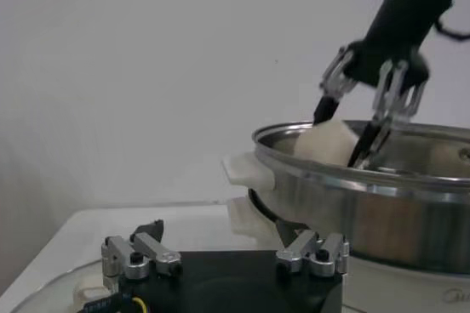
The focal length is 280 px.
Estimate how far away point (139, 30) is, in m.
0.565
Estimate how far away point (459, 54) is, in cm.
60.8
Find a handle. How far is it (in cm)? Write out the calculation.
Pixel: (249, 174)
Edges: (226, 171), (272, 171)
Apparent size = 272 - 226 = 46 px
Actual size ≈ 5.0 cm
Depth = focal length × actual size / apparent size = 280 × 5.0 / 46 = 30.4 cm
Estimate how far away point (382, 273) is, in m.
0.215
